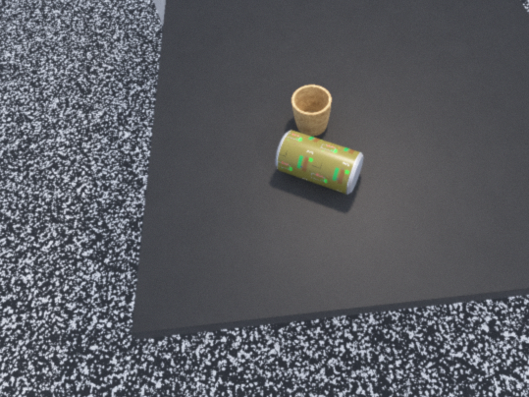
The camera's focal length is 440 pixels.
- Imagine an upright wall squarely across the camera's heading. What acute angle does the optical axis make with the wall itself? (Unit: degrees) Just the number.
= 30
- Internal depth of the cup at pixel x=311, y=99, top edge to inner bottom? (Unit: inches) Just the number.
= 2
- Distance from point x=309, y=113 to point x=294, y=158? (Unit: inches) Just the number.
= 3
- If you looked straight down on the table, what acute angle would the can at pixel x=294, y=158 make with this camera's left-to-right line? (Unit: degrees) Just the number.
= 26
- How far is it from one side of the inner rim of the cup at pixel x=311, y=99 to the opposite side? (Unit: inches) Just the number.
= 2
